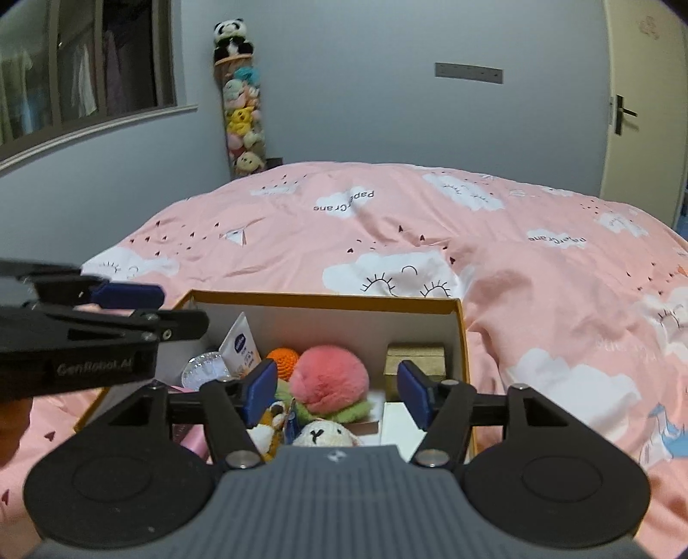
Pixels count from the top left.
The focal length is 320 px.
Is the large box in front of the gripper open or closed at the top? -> Open at the top
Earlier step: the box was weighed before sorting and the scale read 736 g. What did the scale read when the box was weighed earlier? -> 736 g
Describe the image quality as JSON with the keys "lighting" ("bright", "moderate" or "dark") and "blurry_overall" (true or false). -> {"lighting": "moderate", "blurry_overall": false}
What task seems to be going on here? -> A gripper seems to be picking items out of, or putting them into, a box of soft toys and other small things on a bed.
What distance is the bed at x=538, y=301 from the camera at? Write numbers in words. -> Thirty centimetres.
